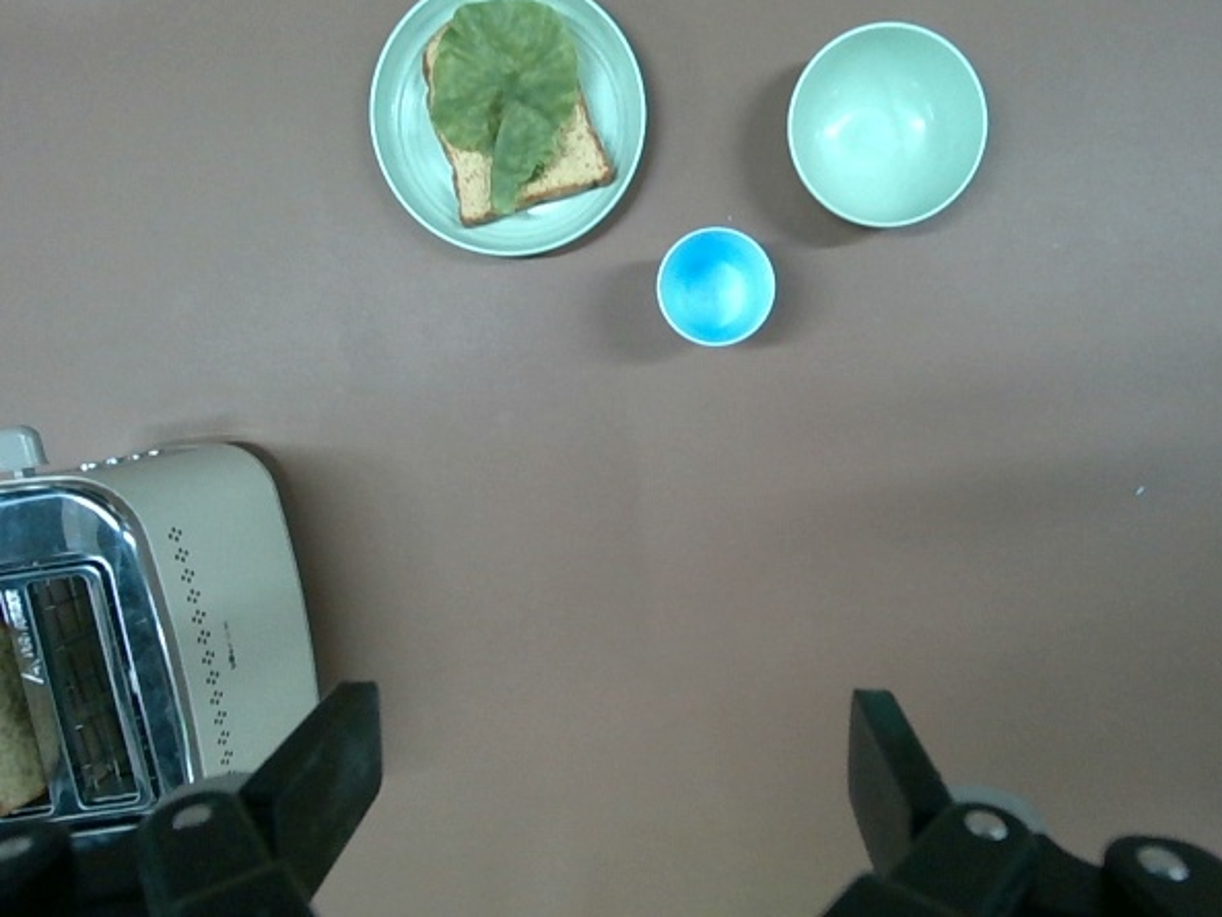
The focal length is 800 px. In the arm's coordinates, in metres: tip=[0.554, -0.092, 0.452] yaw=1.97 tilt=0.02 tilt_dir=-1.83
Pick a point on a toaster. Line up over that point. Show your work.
Toaster: at (153, 608)
Spot straight below the gripper: (662, 465)
Gap right in the picture ≈ -0.292 m
Gap up in the picture ≈ -0.057 m
Picture right, in the arm's axes = (cos(yaw), sin(yaw)) = (cos(1.97), sin(1.97)) = (-0.389, 0.921)
Picture up, in the arm's axes = (-sin(yaw), cos(yaw)) = (-0.921, -0.389)
Move = gap right · picture right + gap up · picture up = -0.292 · (-0.389, 0.921) + (-0.057) · (-0.921, -0.389) = (0.166, -0.247) m
Goal = tip + move = (0.554, -0.092) + (0.166, -0.247) = (0.720, -0.339) m
Distance to move = √(0.166² + (-0.247)²) = 0.298 m
Lined up before the move (within 0.02 m)? 0.298 ≥ 0.02, so no
